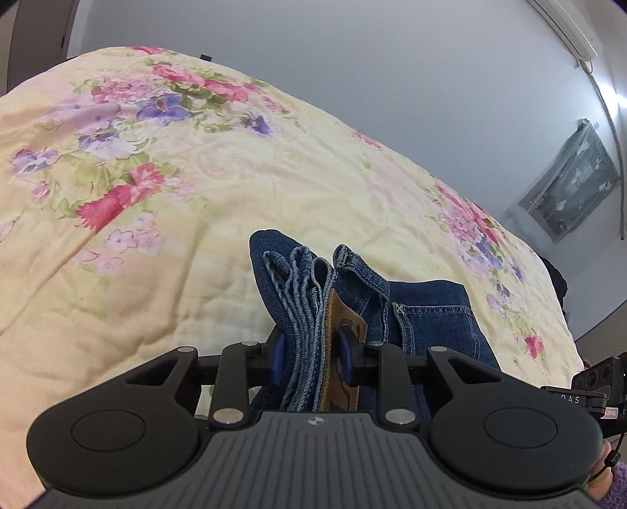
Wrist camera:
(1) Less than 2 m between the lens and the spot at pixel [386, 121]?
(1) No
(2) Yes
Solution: (2) Yes
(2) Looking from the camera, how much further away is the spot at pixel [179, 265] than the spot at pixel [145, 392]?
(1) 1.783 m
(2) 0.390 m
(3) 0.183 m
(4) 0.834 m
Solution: (3) 0.183 m
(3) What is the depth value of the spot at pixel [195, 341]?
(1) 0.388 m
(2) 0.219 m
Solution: (2) 0.219 m
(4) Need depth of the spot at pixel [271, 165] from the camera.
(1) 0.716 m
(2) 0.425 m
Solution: (2) 0.425 m
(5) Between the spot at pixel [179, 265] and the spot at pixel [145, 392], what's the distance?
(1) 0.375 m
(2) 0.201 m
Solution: (2) 0.201 m
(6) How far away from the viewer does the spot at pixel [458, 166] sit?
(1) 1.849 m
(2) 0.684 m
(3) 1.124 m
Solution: (1) 1.849 m
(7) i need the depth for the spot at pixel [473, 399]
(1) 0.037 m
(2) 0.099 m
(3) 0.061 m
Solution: (3) 0.061 m
